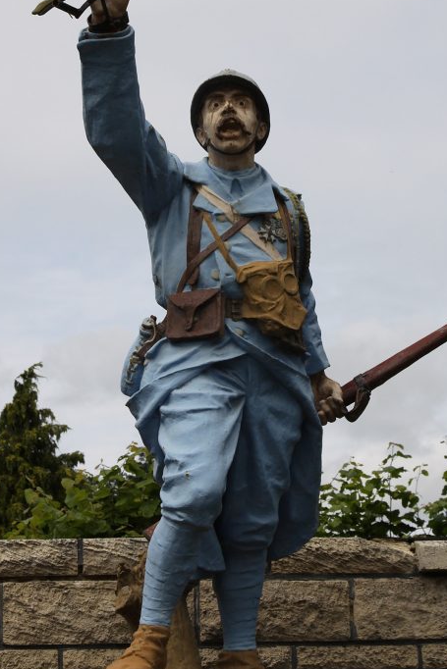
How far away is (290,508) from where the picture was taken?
5.51 metres

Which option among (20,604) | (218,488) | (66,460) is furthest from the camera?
(66,460)

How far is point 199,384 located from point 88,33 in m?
1.29

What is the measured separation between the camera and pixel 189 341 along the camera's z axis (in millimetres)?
5223

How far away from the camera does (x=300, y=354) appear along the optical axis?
5.39 meters

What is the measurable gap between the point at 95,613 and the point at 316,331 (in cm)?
198

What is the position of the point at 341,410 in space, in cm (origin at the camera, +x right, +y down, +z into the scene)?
(46, 30, 566)

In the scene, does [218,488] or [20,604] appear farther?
[20,604]

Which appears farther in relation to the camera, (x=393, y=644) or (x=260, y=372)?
(x=393, y=644)

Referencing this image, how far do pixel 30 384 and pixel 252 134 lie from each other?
31.3 feet

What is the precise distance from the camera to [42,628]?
22.3ft

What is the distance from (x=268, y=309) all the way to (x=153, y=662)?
1.30 metres

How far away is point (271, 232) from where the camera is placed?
5.47 metres

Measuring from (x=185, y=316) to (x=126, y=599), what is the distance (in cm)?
105

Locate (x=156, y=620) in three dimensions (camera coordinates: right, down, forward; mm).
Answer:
(-228, 979, 4984)

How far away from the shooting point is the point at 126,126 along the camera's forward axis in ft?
16.8

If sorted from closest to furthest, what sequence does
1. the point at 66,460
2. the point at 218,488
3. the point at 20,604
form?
the point at 218,488 → the point at 20,604 → the point at 66,460

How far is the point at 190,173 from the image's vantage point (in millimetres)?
5533

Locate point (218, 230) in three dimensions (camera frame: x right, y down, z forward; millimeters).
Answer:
(-18, -392, 5412)

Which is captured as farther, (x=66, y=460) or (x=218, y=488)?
(x=66, y=460)

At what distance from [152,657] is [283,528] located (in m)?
0.87

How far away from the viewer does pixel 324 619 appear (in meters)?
6.87

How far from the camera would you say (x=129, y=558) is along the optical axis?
267 inches
